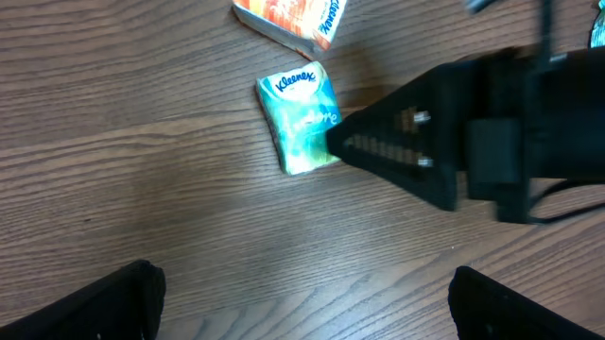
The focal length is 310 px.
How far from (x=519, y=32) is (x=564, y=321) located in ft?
0.996

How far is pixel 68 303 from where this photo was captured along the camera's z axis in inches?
2.57

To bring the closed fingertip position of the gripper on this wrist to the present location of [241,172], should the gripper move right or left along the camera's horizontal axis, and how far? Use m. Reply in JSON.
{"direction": "left", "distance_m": 0.049}

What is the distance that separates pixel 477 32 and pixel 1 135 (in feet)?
1.271

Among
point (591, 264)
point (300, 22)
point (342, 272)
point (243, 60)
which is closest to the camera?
point (300, 22)

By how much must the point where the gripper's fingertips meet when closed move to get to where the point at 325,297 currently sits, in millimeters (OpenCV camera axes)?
(19, 75, 169)

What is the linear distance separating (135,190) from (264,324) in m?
0.151

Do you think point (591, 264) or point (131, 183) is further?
point (591, 264)

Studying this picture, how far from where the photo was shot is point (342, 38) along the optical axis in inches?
9.92

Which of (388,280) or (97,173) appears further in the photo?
(388,280)

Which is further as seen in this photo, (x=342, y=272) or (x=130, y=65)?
(x=342, y=272)

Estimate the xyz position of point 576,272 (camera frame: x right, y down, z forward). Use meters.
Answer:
(0.274, 0.102, 0.306)

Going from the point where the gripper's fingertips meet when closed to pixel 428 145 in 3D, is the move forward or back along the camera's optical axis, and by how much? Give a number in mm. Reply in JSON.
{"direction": "forward", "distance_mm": 49}

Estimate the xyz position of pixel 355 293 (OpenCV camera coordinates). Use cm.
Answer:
(4.5, 10.7, 26.8)

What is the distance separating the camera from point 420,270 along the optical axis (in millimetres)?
277

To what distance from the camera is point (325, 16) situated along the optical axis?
0.219 m

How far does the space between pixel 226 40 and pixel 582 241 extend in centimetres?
38.6

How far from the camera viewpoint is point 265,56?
0.797 ft

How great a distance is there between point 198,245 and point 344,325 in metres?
0.145

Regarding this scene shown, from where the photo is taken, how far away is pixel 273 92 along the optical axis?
0.217 metres

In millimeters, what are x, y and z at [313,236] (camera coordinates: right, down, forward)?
(8, 55, 258)

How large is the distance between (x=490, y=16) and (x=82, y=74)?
1.114ft

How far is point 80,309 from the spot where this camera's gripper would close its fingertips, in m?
0.056

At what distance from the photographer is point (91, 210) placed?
22.9 cm

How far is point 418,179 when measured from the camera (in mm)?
153

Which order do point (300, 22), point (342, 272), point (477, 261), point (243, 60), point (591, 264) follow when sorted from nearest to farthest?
point (300, 22)
point (243, 60)
point (342, 272)
point (477, 261)
point (591, 264)

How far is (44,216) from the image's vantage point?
224 millimetres
